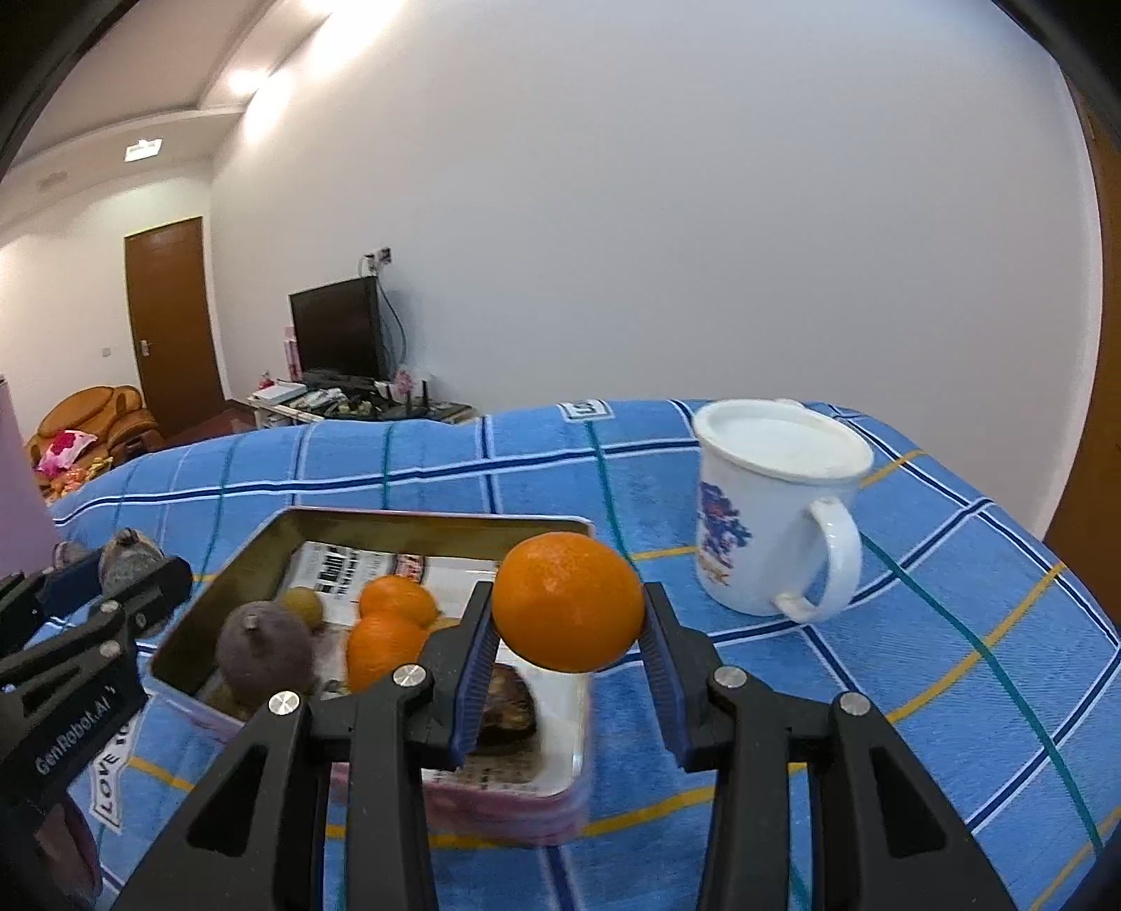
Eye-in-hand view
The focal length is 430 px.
Prompt: To tow the white mug farther from the orange at (568, 601), which way should the robot drag it, left or right?
Response: Right.

Prompt: For someone looking through this camera's viewfinder, is the purple fruit at (263, 649) on their left or right?
Response: Left.

Prompt: Using a depth slice that isolates whichever of the white mug and the orange at (568, 601) is nearer, would the slice contain the orange at (568, 601)?
Response: Yes.

Prompt: Which direction should the dark brown fruit at (509, 705) be nudged, left or right, to bring it sideways toward the white mug in the picture?
Response: Right.

Prompt: After rotating the image 180 degrees, would the purple fruit at (263, 649) be shown higher than the white mug?
Response: Yes.

Prompt: If this photo were flipped upside down, would the dark brown fruit at (509, 705) appear above the white mug?
Response: Yes.

